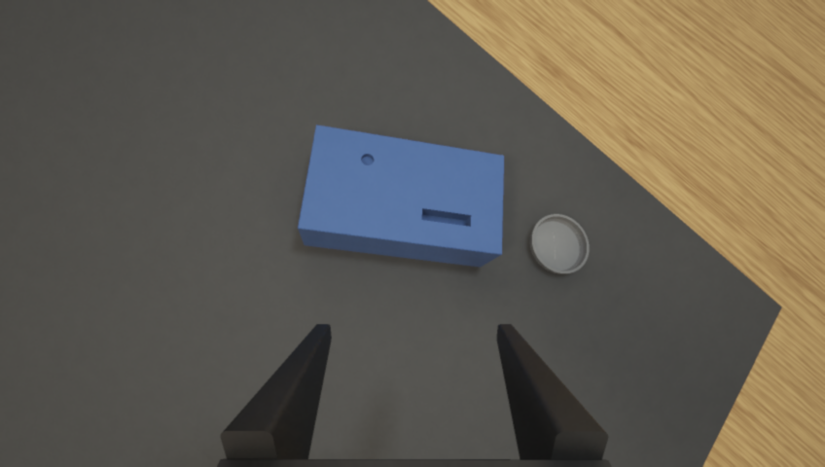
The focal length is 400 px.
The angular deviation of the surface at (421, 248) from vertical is 1°.
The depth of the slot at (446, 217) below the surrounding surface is 14 millimetres.
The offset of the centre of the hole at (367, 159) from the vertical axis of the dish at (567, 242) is 179 millimetres.
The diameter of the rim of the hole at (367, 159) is 10 millimetres.
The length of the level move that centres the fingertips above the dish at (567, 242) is 179 millimetres.
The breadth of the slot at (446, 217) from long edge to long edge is 9 millimetres.
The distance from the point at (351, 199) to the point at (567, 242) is 201 millimetres.
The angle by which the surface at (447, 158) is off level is 0°.
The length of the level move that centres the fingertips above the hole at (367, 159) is 131 millimetres.
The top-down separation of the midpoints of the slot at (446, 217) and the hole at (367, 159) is 74 millimetres.
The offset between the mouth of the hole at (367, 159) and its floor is 5 millimetres.
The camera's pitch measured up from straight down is 19°.
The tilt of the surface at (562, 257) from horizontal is 0°.
